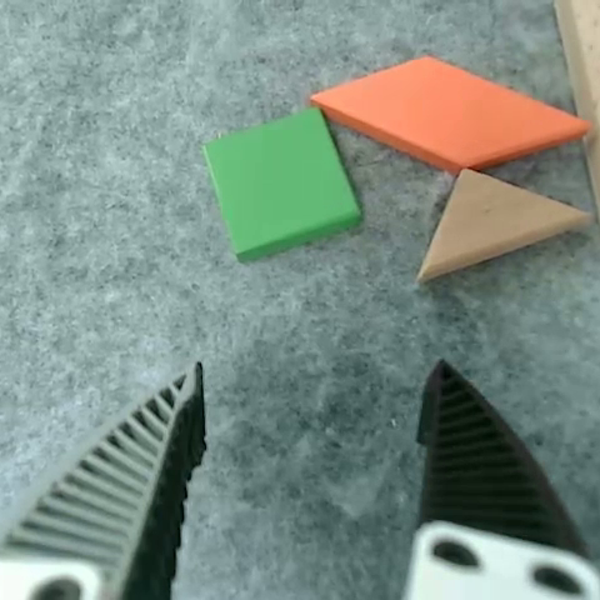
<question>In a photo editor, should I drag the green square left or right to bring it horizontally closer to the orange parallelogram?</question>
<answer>right</answer>
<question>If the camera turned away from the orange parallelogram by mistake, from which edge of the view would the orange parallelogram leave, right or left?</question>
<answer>right</answer>
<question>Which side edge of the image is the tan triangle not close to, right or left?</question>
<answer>left</answer>
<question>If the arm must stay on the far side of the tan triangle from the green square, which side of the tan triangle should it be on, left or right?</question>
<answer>right</answer>
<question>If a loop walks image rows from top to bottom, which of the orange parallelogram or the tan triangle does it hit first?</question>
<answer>the orange parallelogram</answer>
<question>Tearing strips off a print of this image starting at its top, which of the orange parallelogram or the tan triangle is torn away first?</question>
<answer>the orange parallelogram</answer>
